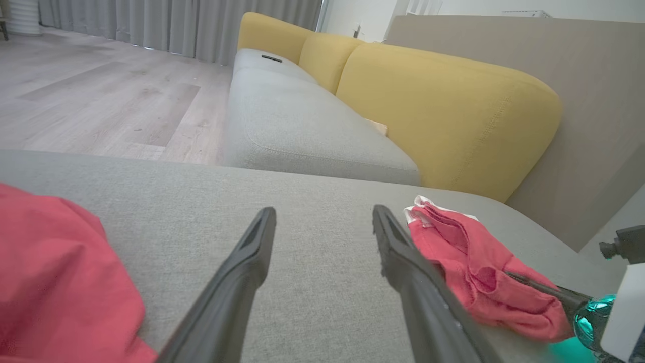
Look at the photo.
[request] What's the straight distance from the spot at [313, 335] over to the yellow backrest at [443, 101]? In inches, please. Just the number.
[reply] 32.2
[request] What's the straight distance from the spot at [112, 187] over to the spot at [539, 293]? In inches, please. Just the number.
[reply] 17.6
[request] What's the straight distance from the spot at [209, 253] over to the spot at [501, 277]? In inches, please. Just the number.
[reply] 10.3
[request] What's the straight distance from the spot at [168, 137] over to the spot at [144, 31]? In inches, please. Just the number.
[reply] 103.7
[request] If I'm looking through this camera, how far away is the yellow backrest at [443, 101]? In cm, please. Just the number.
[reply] 78.0
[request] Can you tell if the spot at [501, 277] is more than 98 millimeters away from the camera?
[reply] Yes.
